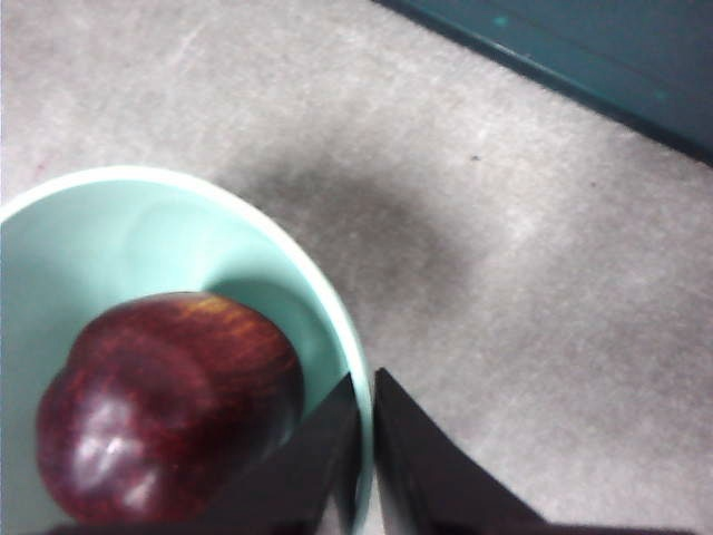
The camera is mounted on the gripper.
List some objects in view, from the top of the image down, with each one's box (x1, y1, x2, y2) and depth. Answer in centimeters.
1. dark teal tray: [378, 0, 713, 165], 14.0 cm
2. light green bowl: [0, 167, 372, 535], 13.3 cm

